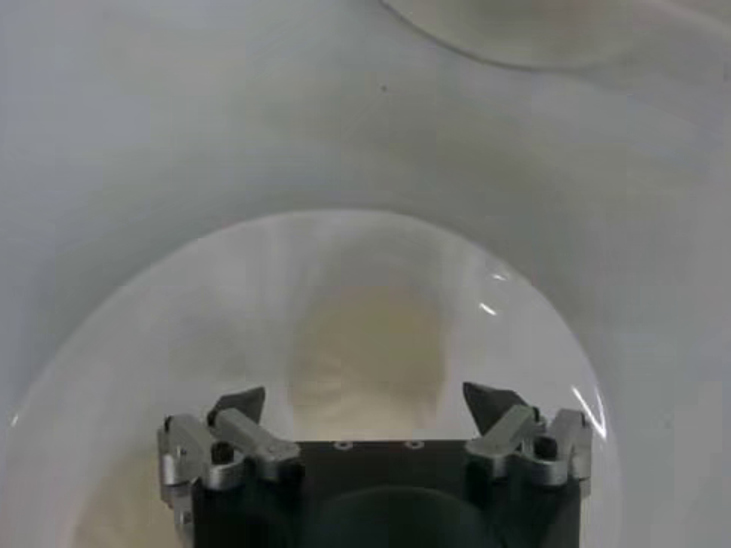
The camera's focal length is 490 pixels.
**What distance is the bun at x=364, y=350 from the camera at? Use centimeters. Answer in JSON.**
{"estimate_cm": 25.0}

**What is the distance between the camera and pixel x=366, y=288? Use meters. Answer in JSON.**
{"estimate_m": 0.244}

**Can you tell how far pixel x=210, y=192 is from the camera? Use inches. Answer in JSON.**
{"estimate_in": 9.4}

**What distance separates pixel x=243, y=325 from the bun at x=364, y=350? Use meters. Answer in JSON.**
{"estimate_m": 0.062}

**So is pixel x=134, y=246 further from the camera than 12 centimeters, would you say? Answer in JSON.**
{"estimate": true}

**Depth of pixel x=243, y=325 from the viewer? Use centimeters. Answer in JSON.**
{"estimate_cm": 23.1}

